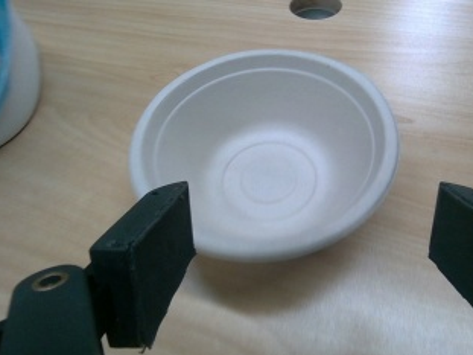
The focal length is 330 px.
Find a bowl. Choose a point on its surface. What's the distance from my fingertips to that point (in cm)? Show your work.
Where the fingertips would meet: at (308, 201), depth ~ 11.2 cm
Bowl: at (268, 127), depth ~ 21.5 cm
Ahead = object depth - fingertip depth = 21.5 - 11.2 = 10.3 cm
Right of the fingertips ~ -1.8 cm
Down from the fingertips ~ -4.2 cm
Straight-line distance = sqrt(ahead**2 + right**2 + down**2) = sqrt(10.3**2 + (-1.8)**2 + (-4.2)**2) = 11.3 cm
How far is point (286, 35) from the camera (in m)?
0.284
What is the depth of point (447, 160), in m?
0.203
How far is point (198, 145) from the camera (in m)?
0.202
